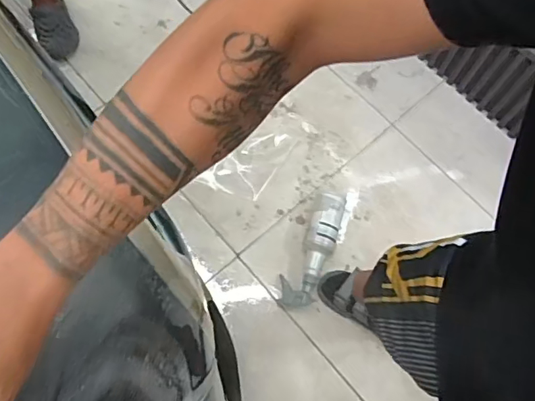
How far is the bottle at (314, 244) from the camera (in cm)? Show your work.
Edge pixels: (336, 194), (286, 309)
Actual size ~ 33.0 cm
Apparent size = sqrt((336 - 286)**2 + (309 - 194)**2) = 125 px
Focal length ~ 500 px
Depth = focal length * actual size / apparent size = 500 * 33.0 / 125 = 132.0 cm
